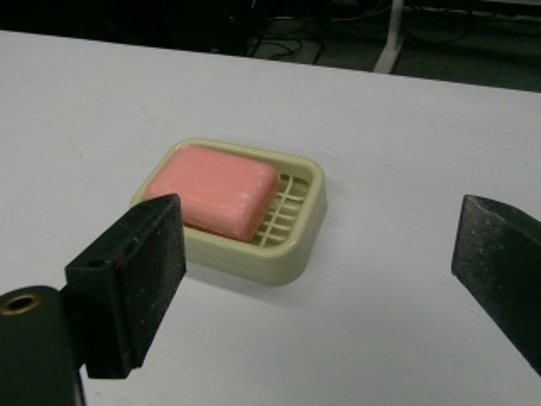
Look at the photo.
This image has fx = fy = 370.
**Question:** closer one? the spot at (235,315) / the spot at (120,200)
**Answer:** the spot at (235,315)

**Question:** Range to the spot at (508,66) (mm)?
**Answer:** approximately 1408 millimetres

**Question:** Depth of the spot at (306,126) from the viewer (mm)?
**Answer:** approximately 328 millimetres

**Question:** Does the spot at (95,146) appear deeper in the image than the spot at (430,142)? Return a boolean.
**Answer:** true

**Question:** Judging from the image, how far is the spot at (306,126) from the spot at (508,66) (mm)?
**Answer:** approximately 1492 millimetres

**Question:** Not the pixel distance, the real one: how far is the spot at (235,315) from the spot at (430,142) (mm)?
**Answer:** approximately 205 millimetres

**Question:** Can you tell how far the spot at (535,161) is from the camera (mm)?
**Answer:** approximately 271 millimetres

